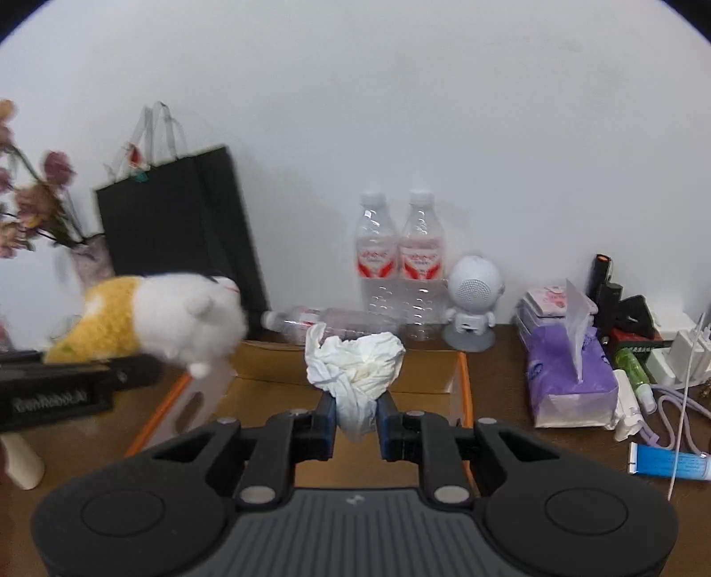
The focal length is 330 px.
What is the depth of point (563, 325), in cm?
37.1
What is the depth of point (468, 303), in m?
0.451
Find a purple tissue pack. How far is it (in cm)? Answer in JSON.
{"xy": [561, 401], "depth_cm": 30.4}
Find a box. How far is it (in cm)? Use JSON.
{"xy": [267, 383], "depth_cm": 46.0}
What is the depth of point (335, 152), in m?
0.432
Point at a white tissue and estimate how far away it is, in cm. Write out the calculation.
Position in the image: (359, 369)
Edges: (307, 377), (386, 388)
Apparent span = √((386 - 307)² + (388 - 377)²) = 80 px
Actual span ≈ 3.4 cm
Distance = focal length · actual span / apparent span = 330 · 3.4 / 80 = 14.0 cm
